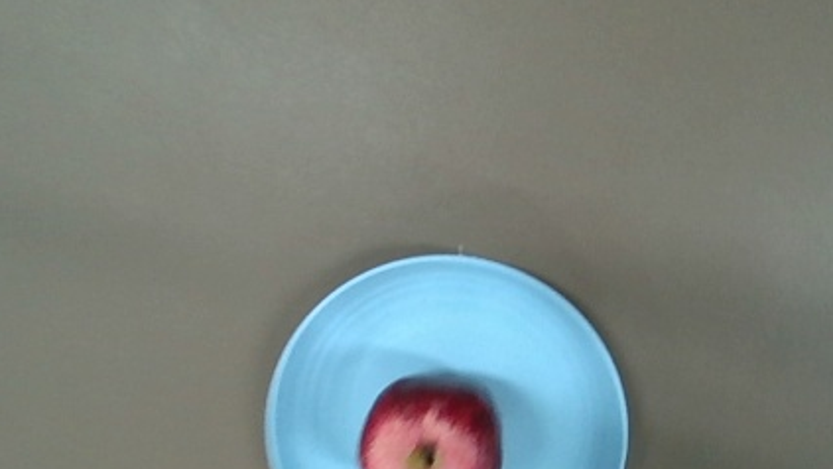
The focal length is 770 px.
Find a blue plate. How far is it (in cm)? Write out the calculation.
Position in the image: (471, 318)
Endpoints: (266, 430), (627, 430)
Apparent size = 627 - 266 = 361 px
Actual size ≈ 19.7 cm
Distance from the camera = focal length · actual size / apparent size = 770 · 19.7 / 361 = 42.0 cm
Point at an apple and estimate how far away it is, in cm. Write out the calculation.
Position in the image: (432, 428)
Endpoints: (359, 451), (499, 451)
Apparent size = 499 - 359 = 140 px
Actual size ≈ 6.7 cm
Distance from the camera = focal length · actual size / apparent size = 770 · 6.7 / 140 = 36.9 cm
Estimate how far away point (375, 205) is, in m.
0.425
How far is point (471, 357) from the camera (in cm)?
43.1
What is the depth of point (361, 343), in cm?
43.2
